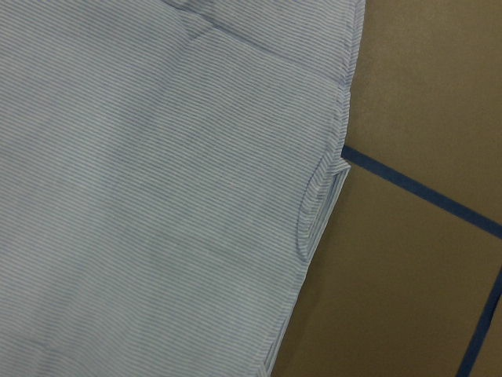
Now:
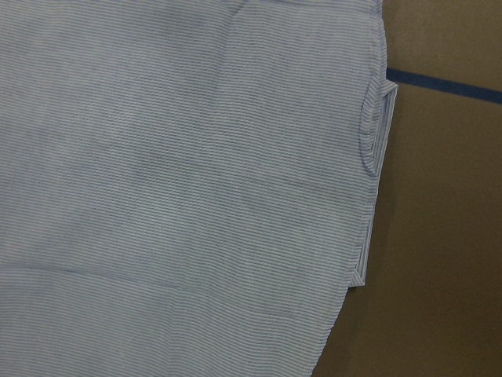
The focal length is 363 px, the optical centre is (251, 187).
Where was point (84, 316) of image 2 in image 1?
out of view
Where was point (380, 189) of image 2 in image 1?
[308, 275]
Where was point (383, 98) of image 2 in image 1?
[332, 177]
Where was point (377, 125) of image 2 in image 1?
[320, 204]
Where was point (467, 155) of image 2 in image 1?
[403, 256]
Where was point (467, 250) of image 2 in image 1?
[383, 358]
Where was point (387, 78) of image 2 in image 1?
[342, 156]
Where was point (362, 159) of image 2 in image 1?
[297, 240]
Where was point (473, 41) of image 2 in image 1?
[433, 139]
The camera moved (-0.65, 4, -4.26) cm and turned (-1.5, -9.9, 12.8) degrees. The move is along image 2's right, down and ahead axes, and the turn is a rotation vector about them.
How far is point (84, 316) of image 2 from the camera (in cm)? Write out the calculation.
In image 1: out of view, so can't triangulate
Estimated depth ≈ 30.7 cm
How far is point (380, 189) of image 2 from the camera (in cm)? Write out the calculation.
In image 1: (308, 275)
Lens distortion: small
Without the rotation = (308, 275) rotated by (1.5, 9.9, -12.8) degrees = (392, 246)
Shift in y = 246 - 189 = 57 px
Pixels from centre = 246 - 187 = 59 px
Depth = (focal length · move down - pixels from centre · move ahead) / shift = (363 · 4 - 59 · (-4.26)) / 57 = (1452 - (-251.34)) / 57 = 1703.34 / 57 = 29.9 cm
